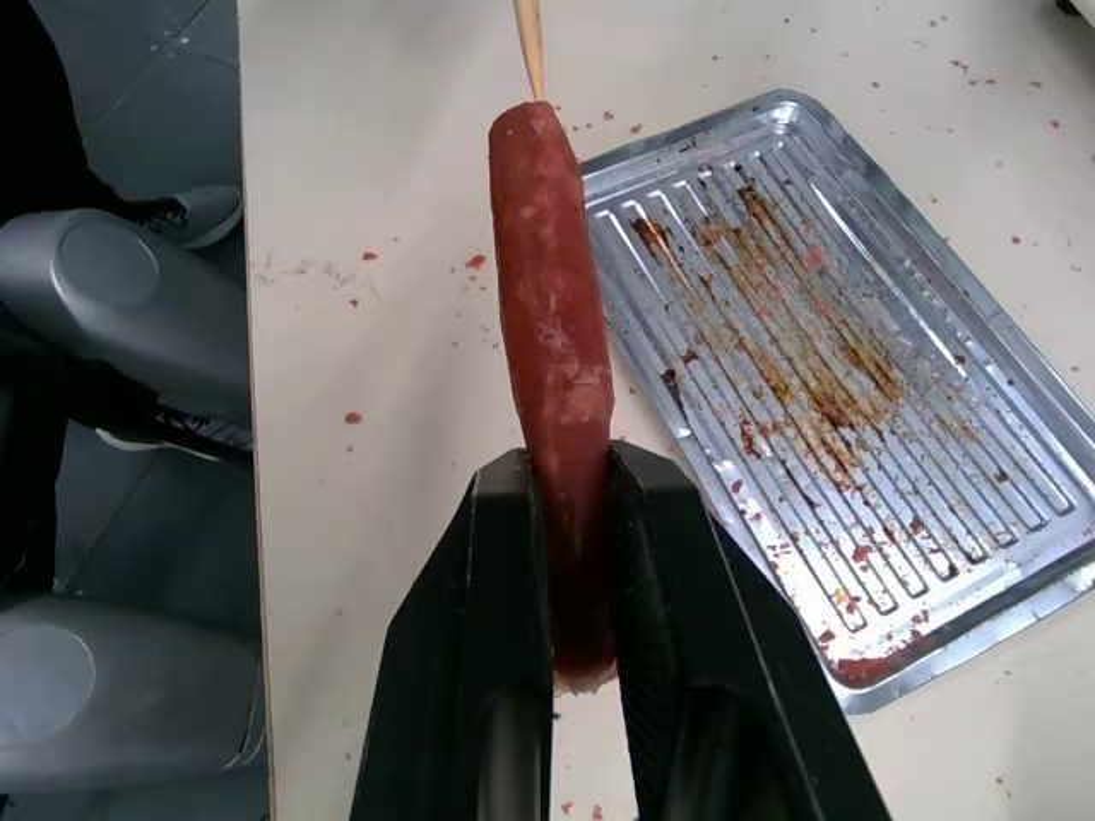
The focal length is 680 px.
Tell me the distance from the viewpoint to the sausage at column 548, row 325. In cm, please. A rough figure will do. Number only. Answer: 9
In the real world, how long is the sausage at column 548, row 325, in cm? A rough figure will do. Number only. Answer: 9
